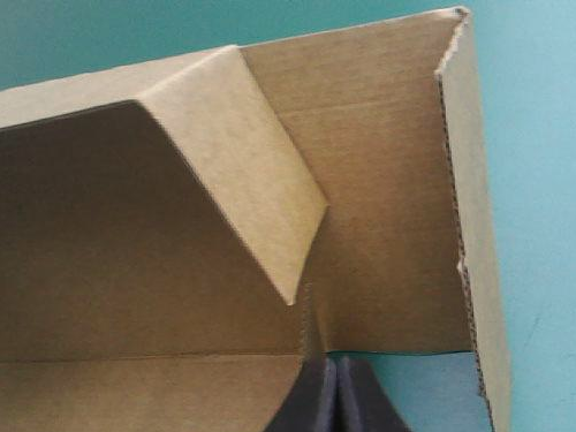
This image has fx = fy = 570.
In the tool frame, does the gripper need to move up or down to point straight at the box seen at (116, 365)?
Down.

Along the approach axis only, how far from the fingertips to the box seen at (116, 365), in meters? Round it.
0.21 m.

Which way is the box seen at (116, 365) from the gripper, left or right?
Left.

